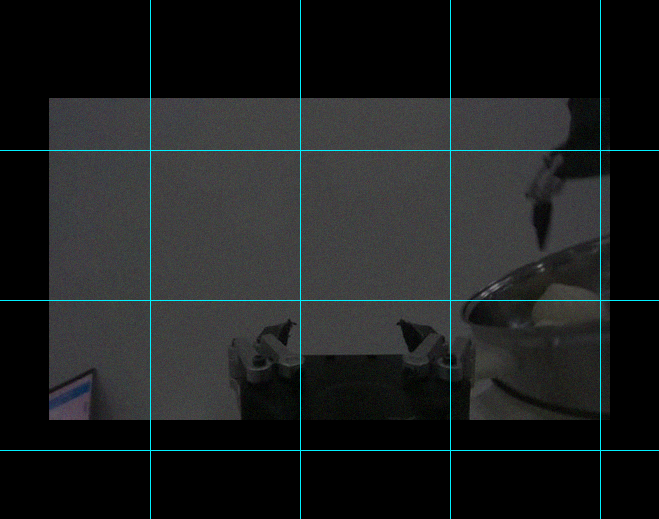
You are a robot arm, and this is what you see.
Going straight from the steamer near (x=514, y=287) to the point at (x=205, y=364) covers 67.8 centimetres.
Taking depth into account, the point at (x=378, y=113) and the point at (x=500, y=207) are 33.5 centimetres apart.
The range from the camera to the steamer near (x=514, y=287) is 41.3 centimetres.
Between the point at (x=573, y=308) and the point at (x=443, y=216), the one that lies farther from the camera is the point at (x=443, y=216).
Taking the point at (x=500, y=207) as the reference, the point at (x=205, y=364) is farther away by 10.1 centimetres.
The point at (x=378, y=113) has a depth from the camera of 63.7 centimetres.
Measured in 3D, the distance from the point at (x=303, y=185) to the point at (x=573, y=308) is 52.9 centimetres.
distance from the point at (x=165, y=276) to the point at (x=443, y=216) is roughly 66.7 centimetres
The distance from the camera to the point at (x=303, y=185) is 66.3 centimetres.
